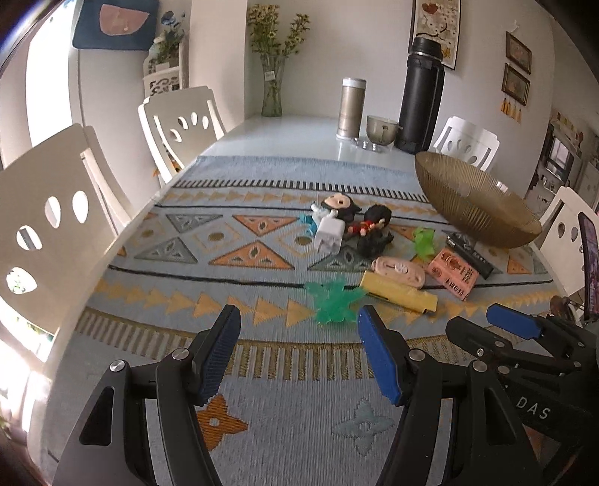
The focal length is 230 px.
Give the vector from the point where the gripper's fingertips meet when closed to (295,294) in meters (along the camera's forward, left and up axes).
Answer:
(0.067, 0.000, -0.004)

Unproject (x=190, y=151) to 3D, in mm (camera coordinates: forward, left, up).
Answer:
(616, 331, 306)

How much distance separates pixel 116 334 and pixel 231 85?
35.35 inches

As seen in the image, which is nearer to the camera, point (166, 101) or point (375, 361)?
point (375, 361)

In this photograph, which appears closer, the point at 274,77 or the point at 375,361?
the point at 375,361

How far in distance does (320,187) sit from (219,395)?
313 millimetres

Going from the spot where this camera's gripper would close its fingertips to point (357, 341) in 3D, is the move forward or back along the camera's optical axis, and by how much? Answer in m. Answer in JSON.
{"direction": "forward", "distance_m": 0.035}

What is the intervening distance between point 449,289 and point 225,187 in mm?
335

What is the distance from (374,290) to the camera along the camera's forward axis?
19.4 cm

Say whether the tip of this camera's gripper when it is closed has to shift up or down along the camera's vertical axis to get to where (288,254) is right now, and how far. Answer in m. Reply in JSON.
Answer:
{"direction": "up", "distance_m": 0.030}

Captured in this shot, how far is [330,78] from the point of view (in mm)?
784

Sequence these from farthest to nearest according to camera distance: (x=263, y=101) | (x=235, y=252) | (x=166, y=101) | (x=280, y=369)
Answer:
1. (x=263, y=101)
2. (x=166, y=101)
3. (x=235, y=252)
4. (x=280, y=369)

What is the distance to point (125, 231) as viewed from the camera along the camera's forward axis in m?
0.247

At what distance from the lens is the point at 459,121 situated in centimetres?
68.5

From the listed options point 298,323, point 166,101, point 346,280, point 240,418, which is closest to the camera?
point 240,418

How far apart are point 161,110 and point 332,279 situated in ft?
2.105

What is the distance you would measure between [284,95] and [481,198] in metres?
0.865

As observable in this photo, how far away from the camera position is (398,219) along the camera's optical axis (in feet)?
0.986

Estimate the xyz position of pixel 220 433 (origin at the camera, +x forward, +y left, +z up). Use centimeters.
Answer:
(10.6, 4.9, -11.8)

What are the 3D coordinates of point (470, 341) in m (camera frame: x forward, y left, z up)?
(0.101, -0.105, -0.056)

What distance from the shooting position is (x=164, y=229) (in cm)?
25.4

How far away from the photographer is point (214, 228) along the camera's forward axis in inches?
10.29

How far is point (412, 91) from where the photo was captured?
0.475 meters

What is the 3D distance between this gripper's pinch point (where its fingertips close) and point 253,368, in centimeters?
6.0

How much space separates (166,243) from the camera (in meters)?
0.236

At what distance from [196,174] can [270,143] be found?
23.0 centimetres

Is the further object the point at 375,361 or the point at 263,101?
the point at 263,101
